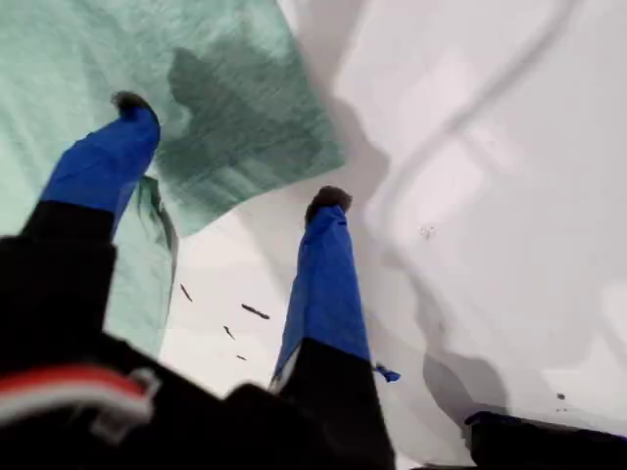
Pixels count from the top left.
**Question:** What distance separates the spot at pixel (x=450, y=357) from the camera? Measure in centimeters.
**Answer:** 21.5 cm, roughly.

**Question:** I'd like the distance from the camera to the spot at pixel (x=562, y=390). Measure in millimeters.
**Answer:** It's roughly 204 mm from the lens.

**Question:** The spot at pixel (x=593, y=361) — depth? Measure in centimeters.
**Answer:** About 19.1 cm from the camera.

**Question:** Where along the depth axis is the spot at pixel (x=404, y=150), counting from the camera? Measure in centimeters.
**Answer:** Somewhere near 16.5 cm.

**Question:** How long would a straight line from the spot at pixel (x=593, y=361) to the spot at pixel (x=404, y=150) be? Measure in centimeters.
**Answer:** Roughly 11.5 cm.

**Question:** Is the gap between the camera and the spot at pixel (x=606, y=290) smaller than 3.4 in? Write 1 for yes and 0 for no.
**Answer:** 0

